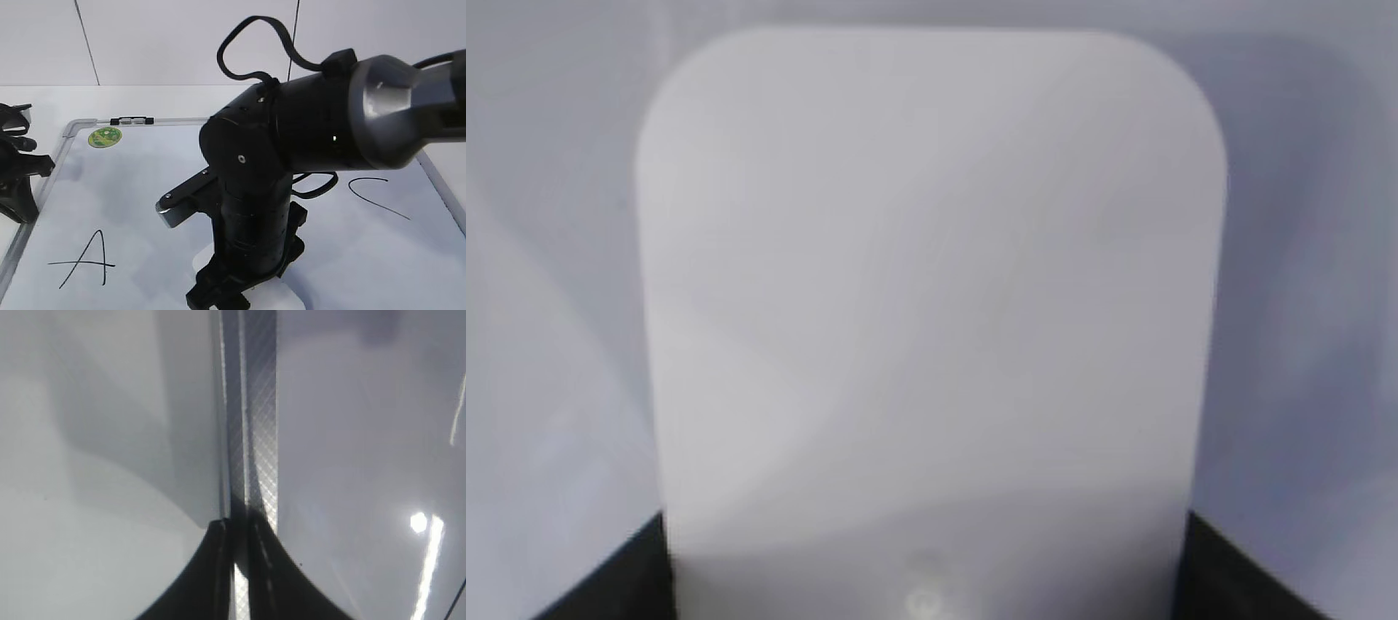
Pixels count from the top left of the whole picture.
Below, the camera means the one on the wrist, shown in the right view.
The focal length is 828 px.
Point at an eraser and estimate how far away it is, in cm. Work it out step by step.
Position in the image: (933, 355)
Edge pixels: (655, 419), (1199, 419)
Apparent span = 1199 - 655 = 544 px
Physical span ~ 6.0 cm
Distance from the camera = focal length * physical span / apparent span = 828 * 6.0 / 544 = 9.1 cm
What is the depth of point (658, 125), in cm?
8.3
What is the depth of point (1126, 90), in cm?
8.1
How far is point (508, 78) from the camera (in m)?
0.113
